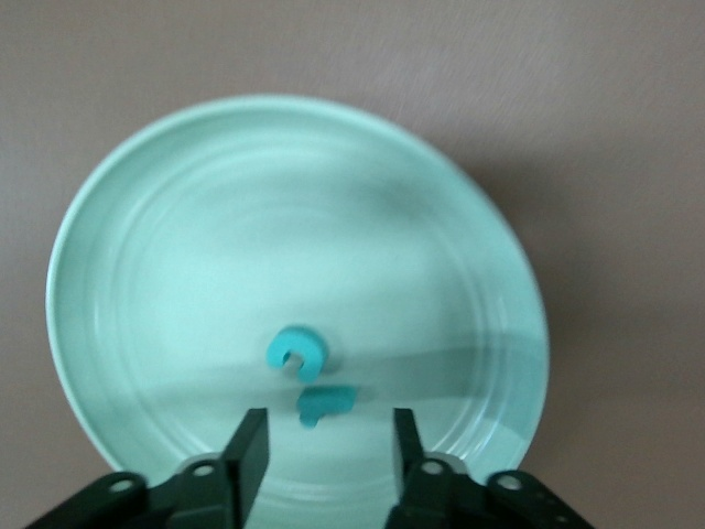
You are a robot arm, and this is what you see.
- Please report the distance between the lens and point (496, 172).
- About 159 millimeters
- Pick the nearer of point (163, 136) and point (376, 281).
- Point (163, 136)
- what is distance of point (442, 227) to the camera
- About 156 millimeters
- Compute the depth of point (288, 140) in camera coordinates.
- About 154 millimeters
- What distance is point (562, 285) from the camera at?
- About 167 millimeters
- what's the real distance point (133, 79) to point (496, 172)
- About 146 millimeters
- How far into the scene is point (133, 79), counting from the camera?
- About 167 millimeters
